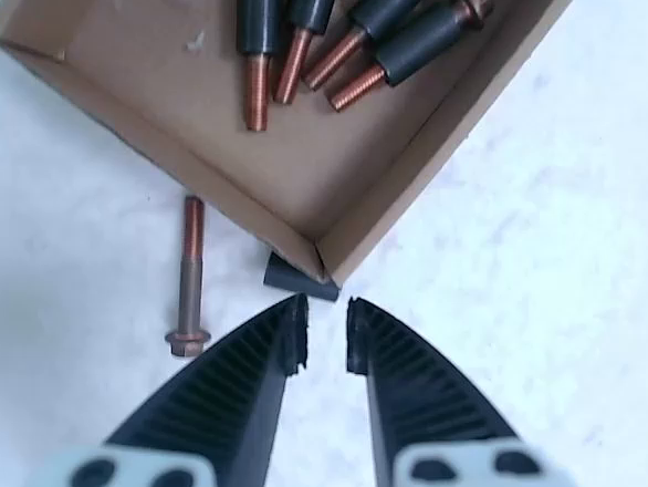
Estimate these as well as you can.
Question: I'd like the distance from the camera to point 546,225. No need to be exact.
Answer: It's roughly 234 mm from the lens.

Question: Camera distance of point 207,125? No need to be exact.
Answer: The depth is 213 mm.

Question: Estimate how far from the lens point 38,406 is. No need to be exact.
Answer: The camera is 246 mm from point 38,406.

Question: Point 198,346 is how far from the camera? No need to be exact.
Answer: About 236 mm.

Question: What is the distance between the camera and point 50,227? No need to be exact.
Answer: 225 mm.

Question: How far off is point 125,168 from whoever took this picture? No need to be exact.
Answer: It's roughly 220 mm from the lens.

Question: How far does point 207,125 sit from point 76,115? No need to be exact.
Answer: Around 55 mm.

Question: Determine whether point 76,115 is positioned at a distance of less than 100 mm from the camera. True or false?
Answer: false

